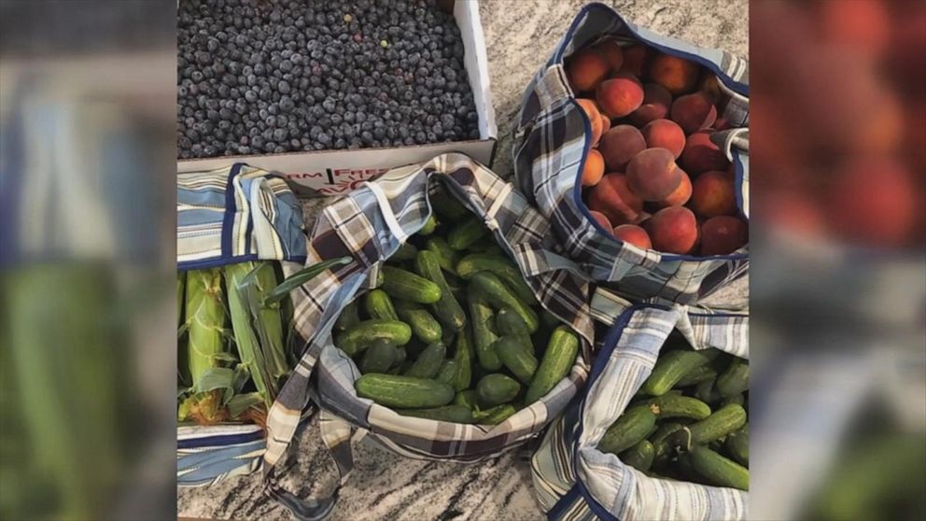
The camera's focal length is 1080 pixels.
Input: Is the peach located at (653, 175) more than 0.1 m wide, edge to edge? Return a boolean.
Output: false
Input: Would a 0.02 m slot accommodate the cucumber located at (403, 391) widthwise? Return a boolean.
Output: false
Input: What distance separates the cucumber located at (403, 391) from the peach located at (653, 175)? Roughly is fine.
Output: roughly 0.4 m
